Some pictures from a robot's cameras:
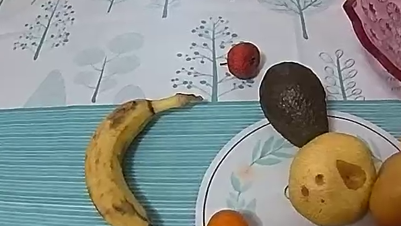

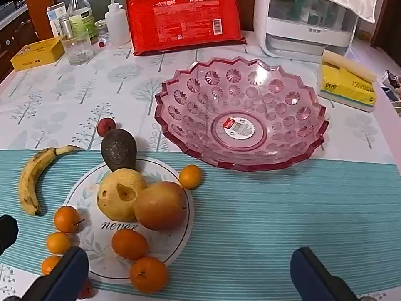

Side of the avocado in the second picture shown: left.
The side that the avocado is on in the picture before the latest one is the right.
